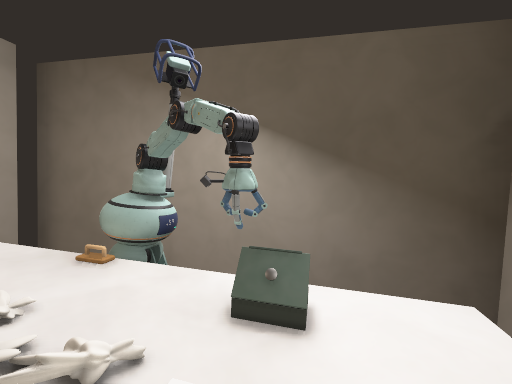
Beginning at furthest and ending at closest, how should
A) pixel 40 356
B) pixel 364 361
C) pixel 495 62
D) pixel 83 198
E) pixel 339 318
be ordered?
pixel 83 198, pixel 495 62, pixel 339 318, pixel 364 361, pixel 40 356

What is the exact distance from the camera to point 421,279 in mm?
2009

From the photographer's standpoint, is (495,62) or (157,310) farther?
(495,62)

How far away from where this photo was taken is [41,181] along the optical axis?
2.927m

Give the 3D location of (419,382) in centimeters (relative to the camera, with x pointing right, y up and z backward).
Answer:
(28.3, -32.9, -43.3)

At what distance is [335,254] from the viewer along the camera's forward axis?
2.162 meters

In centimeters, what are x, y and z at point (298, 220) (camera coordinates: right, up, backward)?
(37.8, -25.3, -222.6)

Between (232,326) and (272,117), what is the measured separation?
1944mm

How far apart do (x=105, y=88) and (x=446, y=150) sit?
10.651ft

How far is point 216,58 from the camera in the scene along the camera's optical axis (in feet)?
7.701

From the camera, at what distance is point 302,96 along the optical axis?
217.3cm

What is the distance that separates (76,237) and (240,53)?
2655 millimetres

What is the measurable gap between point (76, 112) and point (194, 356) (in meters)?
3.183

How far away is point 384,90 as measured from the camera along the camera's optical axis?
2.017 m

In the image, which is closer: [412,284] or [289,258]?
[289,258]

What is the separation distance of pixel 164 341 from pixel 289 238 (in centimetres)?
181.0

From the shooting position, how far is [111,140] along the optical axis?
105.05 inches

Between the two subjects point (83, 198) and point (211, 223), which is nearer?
point (211, 223)

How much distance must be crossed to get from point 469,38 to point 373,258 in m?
1.818

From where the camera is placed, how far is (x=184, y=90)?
2.440 metres

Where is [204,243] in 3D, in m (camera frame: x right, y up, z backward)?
(-0.505, -0.505, -2.457)

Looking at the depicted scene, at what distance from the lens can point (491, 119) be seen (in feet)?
6.079

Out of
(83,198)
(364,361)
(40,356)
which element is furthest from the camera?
(83,198)
